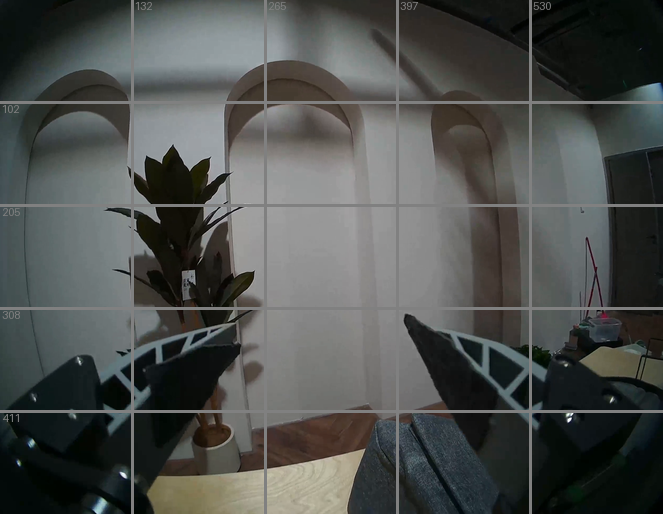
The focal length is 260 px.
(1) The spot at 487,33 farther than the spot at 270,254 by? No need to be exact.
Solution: The spot at 487,33 is farther by 0.3 m.
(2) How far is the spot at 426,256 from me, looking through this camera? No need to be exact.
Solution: I'd estimate 1.6 m.
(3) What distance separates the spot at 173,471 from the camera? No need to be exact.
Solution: It's about 1.1 m away.
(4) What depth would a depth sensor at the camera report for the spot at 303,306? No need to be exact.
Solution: 1.6 m or so.
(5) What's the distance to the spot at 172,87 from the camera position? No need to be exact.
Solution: 1.2 m from the camera.
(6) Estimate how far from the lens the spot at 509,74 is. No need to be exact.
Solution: Roughly 1.9 m from the viewpoint.
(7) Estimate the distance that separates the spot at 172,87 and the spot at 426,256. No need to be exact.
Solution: Best guess: 1.7 m.
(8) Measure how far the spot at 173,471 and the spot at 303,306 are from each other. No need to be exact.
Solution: 1.2 m or so.
